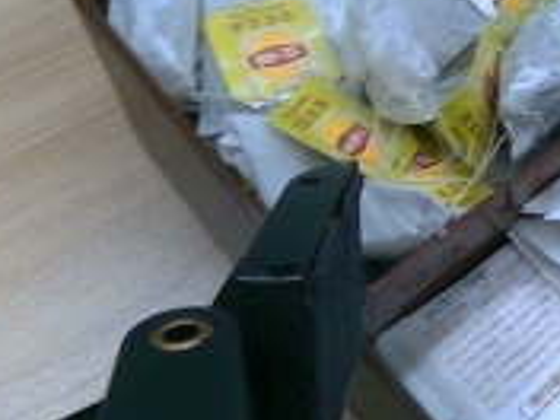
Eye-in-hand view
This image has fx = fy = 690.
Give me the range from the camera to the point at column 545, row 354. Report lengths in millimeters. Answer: Roughly 153 millimeters.
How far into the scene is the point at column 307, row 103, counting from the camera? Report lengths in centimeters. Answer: The camera is 16.6 centimeters from the point at column 307, row 103.
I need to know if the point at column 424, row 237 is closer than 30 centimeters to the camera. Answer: yes
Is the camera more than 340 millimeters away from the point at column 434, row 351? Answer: no
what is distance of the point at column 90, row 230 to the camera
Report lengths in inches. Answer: I'd estimate 7.8 inches.
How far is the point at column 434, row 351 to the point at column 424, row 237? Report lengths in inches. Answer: About 1.4 inches.
